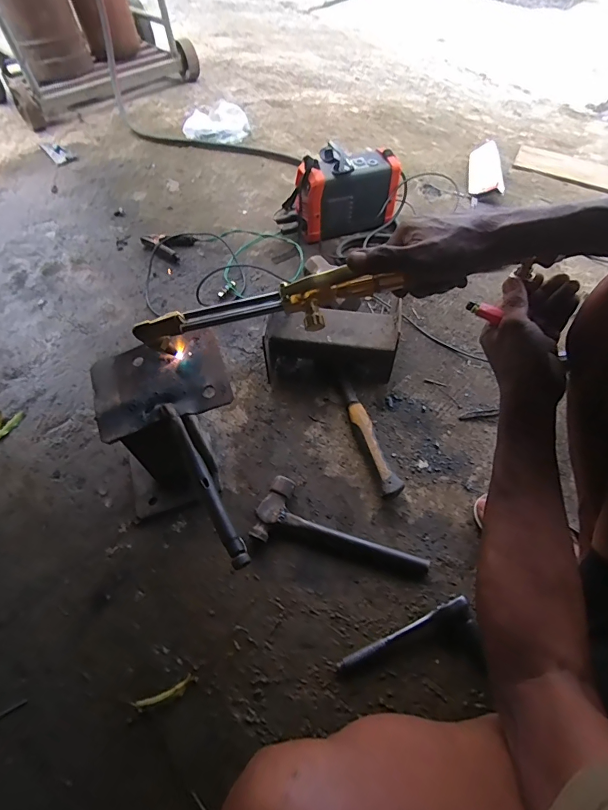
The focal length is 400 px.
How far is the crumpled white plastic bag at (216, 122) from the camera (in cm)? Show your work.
Edge pixels: (183, 123), (250, 131)
Actual span across the view ≈ 23.9 cm
Apparent span = sqrt((250 - 183)^2 + (131 - 123)^2) = 67 px
Depth = focal length * actual span / apparent span = 400 * 23.9 / 67 = 142.7 cm
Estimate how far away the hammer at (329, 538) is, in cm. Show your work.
Edge pixels: (269, 487), (423, 577)
Actual span across the view ≈ 27.9 cm
Apparent span = sqrt((423 - 269)^2 + (577 - 487)^2) = 178 px
Depth = focal length * actual span / apparent span = 400 * 27.9 / 178 = 62.7 cm
